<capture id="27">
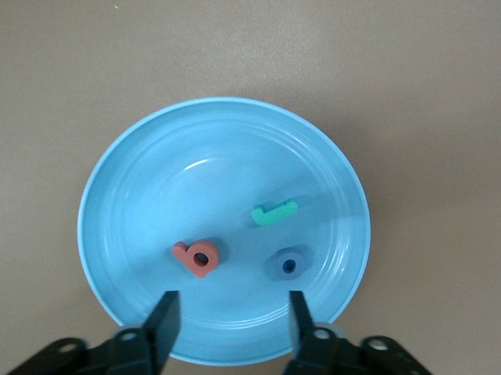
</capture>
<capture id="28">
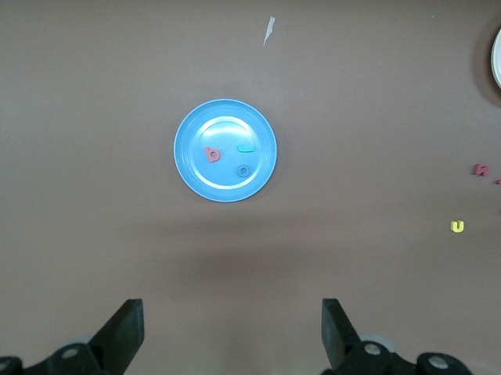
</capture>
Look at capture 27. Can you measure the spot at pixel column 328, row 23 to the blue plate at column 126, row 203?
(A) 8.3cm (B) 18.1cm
B
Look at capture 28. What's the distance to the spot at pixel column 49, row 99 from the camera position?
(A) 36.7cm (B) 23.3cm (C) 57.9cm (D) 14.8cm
C
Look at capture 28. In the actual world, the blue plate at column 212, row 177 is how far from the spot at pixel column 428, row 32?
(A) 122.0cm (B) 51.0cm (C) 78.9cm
B
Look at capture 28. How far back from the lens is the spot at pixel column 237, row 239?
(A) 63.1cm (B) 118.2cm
A
